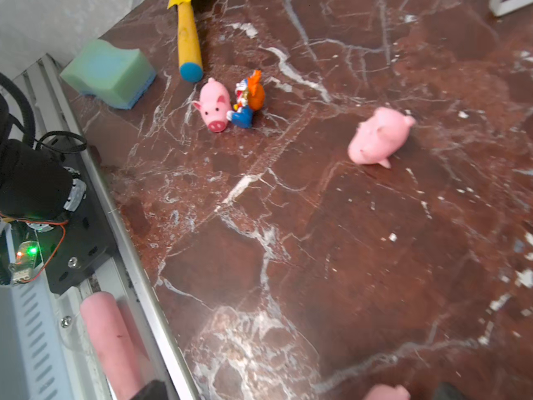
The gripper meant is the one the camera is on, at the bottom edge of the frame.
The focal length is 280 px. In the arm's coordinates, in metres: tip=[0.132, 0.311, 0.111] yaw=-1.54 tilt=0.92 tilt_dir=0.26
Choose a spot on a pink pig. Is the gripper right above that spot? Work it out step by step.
Pink pig: pixel (381, 135)
Going straight down, the gripper lands at: (336, 380)
Gap right in the picture ≈ 0.048 m
Gap up in the picture ≈ 0.151 m
Picture right, in the arm's axes = (cos(yaw), sin(yaw)) = (cos(-1.54), sin(-1.54)) = (0.031, -1.000)
Picture up, in the arm's axes = (-sin(yaw), cos(yaw)) = (1.000, 0.031)
Move = gap right × picture right + gap up × picture up = 0.048 × (0.031, -1.000) + 0.151 × (1.000, 0.031) = (0.152, -0.043) m
New position = tip + move = (0.132, 0.311) + (0.152, -0.043) = (0.284, 0.268) m
Distance to move = √(0.152² + (-0.043)²) = 0.158 m
Lined up (within 0.02 m)? 0.158 ≥ 0.02, so no
